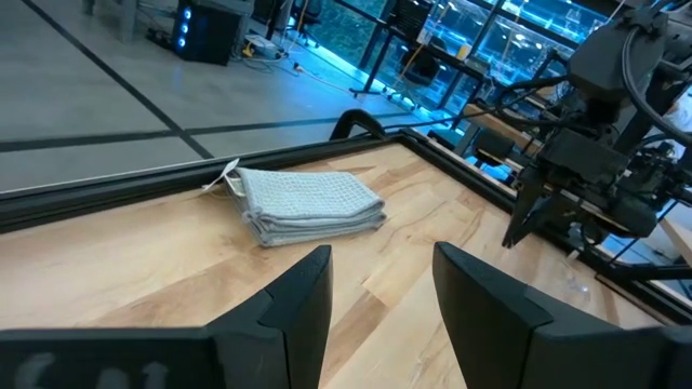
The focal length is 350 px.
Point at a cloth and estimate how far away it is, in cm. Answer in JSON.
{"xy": [301, 206], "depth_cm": 38.3}
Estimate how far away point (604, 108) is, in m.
0.335
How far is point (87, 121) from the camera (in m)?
1.810
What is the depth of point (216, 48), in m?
3.266
